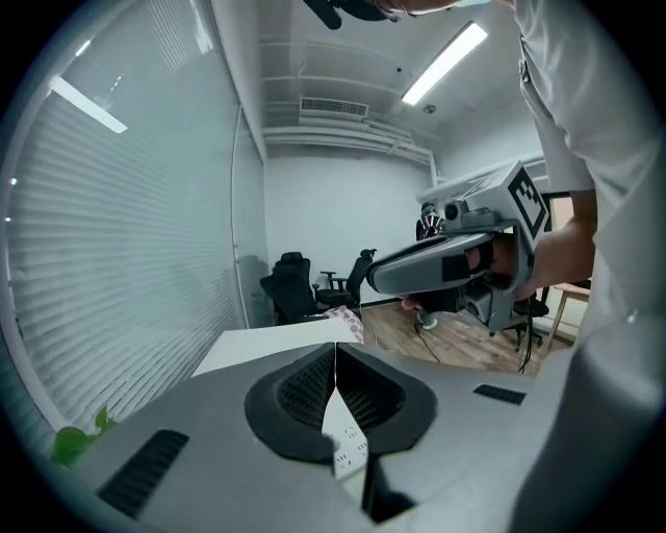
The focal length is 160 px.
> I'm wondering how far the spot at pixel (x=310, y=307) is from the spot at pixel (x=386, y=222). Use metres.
2.02 m
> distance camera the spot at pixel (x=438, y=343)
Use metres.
1.51 m
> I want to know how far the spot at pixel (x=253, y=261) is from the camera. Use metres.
1.44 m
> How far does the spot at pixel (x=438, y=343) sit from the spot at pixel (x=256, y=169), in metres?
2.97 m
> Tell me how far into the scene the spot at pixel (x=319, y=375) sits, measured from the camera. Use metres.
0.08 m
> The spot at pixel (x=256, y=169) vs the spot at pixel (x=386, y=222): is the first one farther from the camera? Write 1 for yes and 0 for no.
0
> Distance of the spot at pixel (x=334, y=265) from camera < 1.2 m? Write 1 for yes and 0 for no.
0
